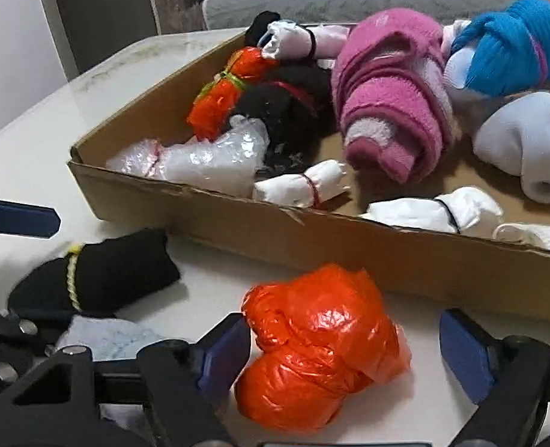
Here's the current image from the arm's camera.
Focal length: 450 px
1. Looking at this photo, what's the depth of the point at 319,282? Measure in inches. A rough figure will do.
5 in
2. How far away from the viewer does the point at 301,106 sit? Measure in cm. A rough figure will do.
24 cm
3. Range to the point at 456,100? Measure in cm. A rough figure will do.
20 cm
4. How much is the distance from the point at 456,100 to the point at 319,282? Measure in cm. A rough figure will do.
13 cm
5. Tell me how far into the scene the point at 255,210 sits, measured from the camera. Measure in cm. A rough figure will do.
17 cm
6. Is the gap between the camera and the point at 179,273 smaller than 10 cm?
no
